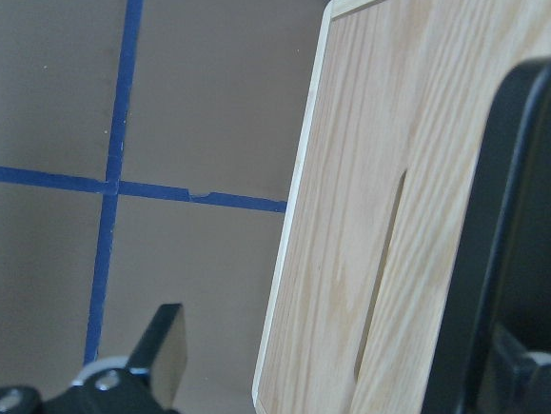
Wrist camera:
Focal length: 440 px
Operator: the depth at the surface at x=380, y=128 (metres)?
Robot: about 0.24 metres
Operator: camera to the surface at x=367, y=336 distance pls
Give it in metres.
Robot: about 0.23 metres
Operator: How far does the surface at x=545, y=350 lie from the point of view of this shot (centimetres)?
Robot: about 14 centimetres
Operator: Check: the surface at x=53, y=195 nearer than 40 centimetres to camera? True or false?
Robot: true
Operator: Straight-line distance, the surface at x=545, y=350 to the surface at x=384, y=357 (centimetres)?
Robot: about 9 centimetres
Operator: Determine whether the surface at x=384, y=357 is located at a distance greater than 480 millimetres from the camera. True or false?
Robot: false
